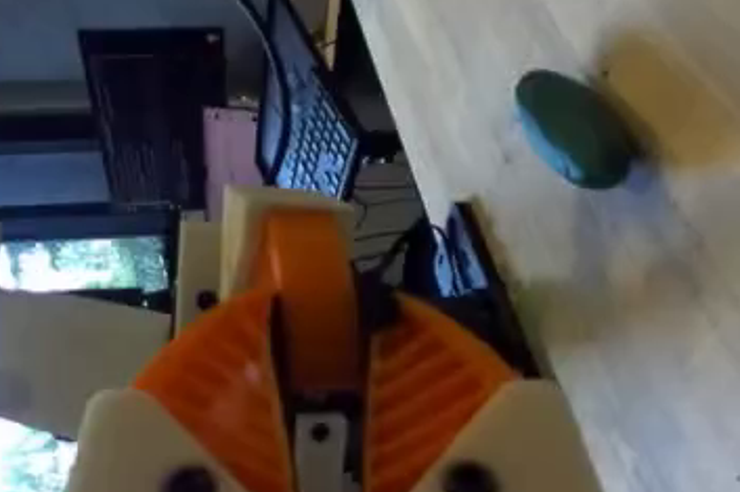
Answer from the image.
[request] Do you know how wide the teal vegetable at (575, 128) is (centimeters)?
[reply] 3.6 cm
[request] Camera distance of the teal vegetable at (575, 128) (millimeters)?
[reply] 322 mm
